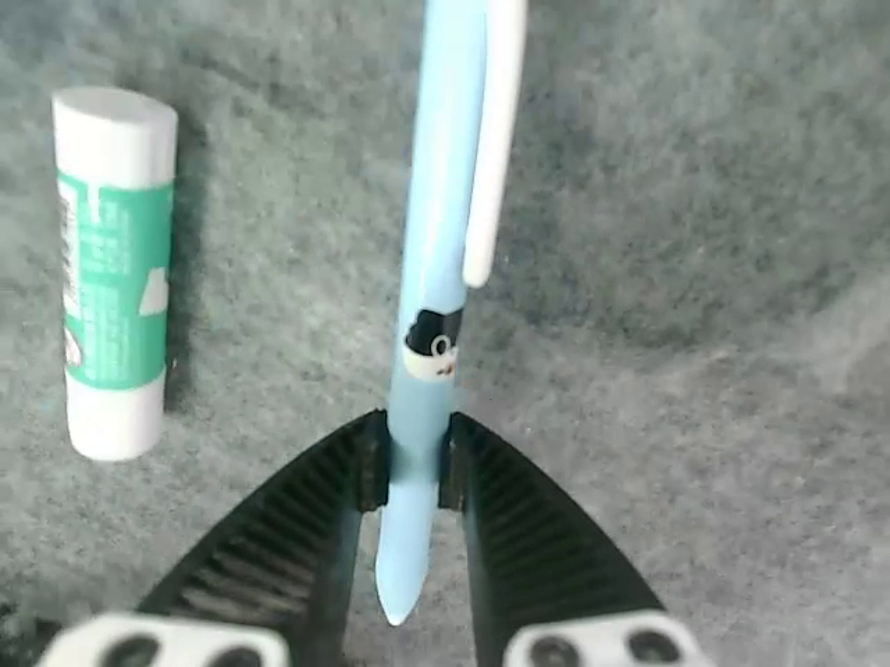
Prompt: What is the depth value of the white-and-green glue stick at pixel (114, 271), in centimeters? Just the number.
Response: 13.2

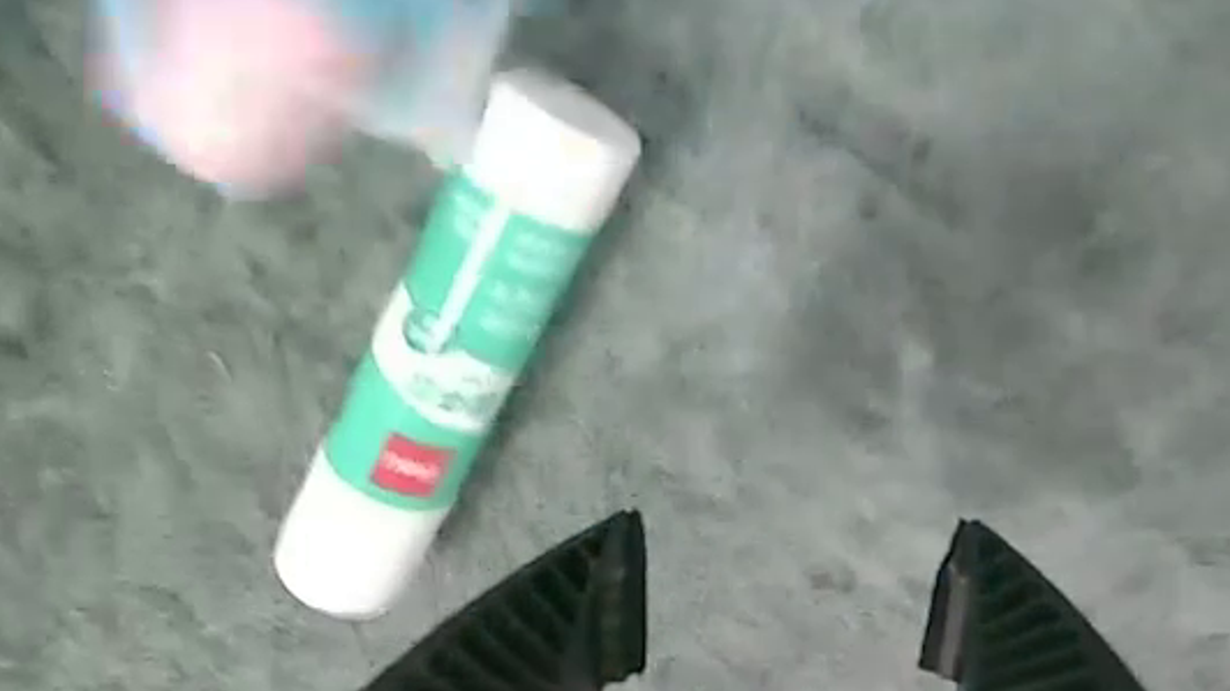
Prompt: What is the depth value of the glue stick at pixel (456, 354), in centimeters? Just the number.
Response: 13.7

